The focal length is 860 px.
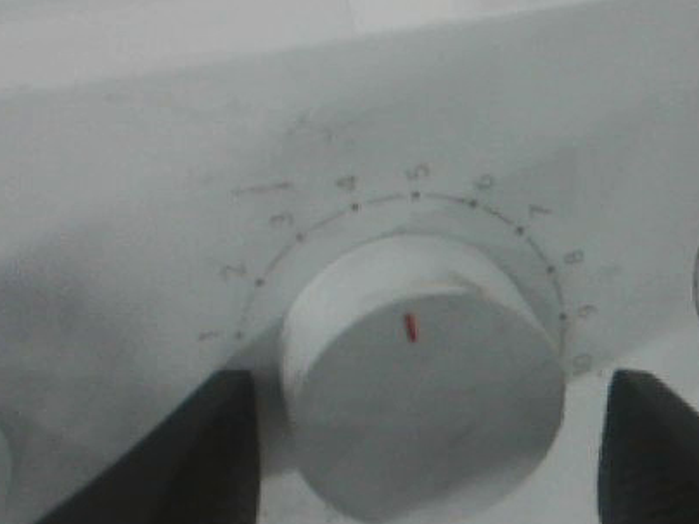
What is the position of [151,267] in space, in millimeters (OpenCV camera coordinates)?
(-26, 1, 117)

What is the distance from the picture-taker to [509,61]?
0.111 metres

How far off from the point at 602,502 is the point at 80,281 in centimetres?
7.5

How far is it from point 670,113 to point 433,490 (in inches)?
2.39

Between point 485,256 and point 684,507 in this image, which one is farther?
point 485,256

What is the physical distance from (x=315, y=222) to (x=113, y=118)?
29 millimetres

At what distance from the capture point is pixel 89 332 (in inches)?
4.70

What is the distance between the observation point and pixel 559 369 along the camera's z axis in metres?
0.112

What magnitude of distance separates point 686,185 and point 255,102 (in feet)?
0.201

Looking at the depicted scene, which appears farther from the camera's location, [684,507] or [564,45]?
[564,45]

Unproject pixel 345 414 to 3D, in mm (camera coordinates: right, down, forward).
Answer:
(0, 19, 111)

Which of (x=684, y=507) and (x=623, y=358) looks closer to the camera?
(x=684, y=507)

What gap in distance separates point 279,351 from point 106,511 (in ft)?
0.134

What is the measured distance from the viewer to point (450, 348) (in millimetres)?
109

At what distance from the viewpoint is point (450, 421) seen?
0.371 feet

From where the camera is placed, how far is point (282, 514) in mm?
134

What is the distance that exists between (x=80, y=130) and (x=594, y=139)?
6.7 cm

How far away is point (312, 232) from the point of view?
11.7 centimetres

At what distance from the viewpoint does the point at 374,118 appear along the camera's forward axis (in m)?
0.112

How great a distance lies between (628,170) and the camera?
0.386 feet

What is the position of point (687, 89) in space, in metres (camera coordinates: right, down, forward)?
(0.046, -0.024, 0.114)
